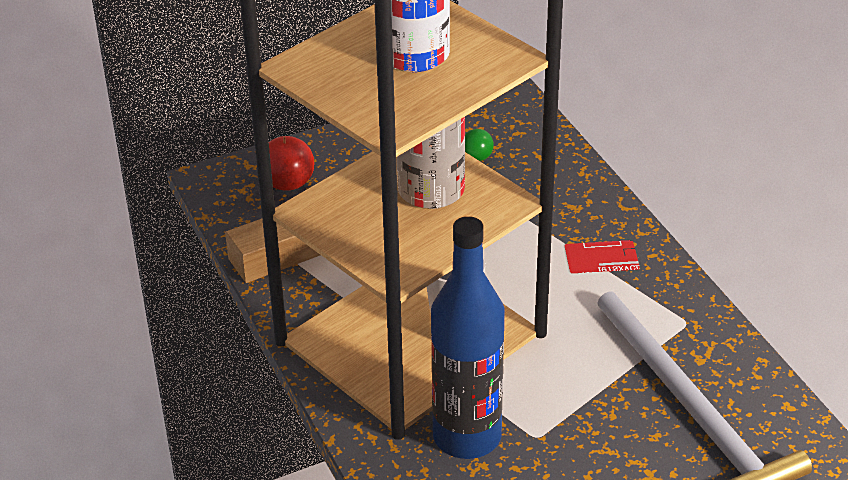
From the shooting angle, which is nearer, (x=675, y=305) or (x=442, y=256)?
(x=442, y=256)

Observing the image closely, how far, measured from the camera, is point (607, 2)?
416.6 cm

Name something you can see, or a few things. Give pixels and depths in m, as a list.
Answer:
- bottle [467,352]: 1.691 m
- card [601,256]: 2.042 m

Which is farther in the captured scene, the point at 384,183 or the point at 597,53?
the point at 597,53

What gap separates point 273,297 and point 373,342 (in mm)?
132

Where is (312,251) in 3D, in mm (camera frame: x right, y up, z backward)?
(-137, -14, -2039)

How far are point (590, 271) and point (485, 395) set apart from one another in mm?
338

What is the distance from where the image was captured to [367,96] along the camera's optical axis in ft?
5.378

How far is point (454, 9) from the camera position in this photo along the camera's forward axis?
175.4 cm

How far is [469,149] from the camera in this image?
2163 mm

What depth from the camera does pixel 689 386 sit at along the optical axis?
1.840 meters

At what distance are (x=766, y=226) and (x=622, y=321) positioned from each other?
5.471 feet

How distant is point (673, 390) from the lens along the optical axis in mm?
1851

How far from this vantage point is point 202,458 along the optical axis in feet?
9.468

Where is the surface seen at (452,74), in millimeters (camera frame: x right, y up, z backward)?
(29, 166, -1665)

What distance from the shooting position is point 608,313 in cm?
194.4

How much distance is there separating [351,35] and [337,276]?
0.398m

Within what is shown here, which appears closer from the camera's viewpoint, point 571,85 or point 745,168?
point 745,168
